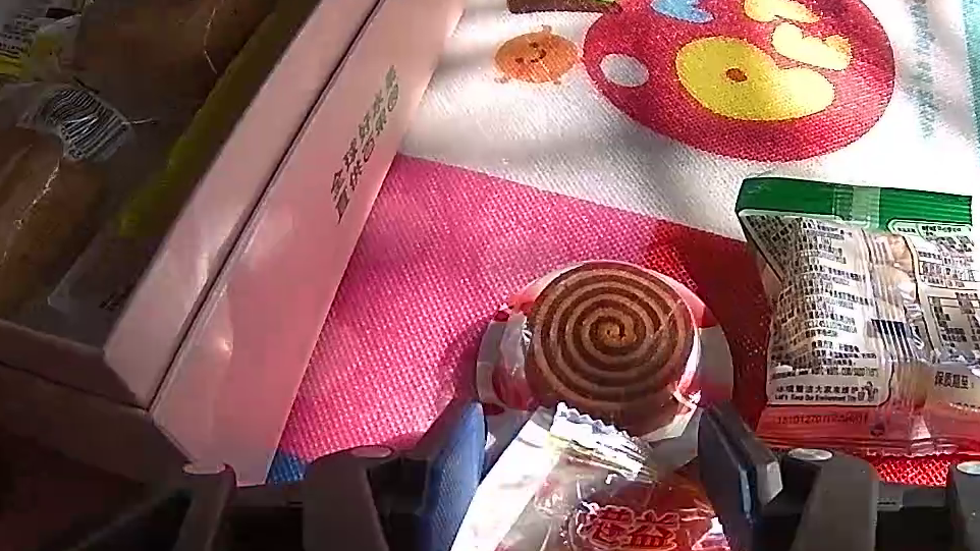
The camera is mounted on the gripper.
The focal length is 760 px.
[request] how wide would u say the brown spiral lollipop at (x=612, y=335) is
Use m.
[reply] Best guess: 0.038 meters.
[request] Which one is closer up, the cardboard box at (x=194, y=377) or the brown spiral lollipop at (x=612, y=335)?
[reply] The cardboard box is closer.
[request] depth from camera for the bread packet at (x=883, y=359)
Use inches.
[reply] Estimated at 6.4 inches.
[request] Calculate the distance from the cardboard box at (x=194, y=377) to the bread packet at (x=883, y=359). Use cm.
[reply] Roughly 14.4 centimeters.
